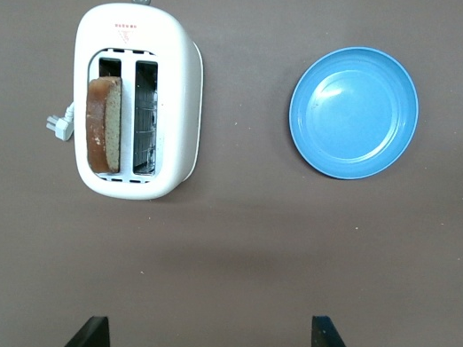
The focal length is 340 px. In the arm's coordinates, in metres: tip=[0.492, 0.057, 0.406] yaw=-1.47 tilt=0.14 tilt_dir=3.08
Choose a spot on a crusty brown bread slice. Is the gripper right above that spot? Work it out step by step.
Crusty brown bread slice: pixel (103, 92)
Spot straight below the gripper: (233, 174)
Gap right in the picture ≈ -0.123 m
Gap up in the picture ≈ 0.121 m
Picture right, in the arm's axes = (cos(yaw), sin(yaw)) = (cos(-1.47), sin(-1.47)) = (0.101, -0.995)
Picture up, in the arm's axes = (-sin(yaw), cos(yaw)) = (0.995, 0.101)
Move = gap right × picture right + gap up × picture up = -0.123 × (0.101, -0.995) + 0.121 × (0.995, 0.101) = (0.108, 0.135) m
Target = tip + move = (0.492, 0.057) + (0.108, 0.135) = (0.600, 0.192) m
Length of the move = √(0.108² + 0.135²) = 0.173 m
Lined up (within 0.02 m)? 0.173 ≥ 0.02, so no
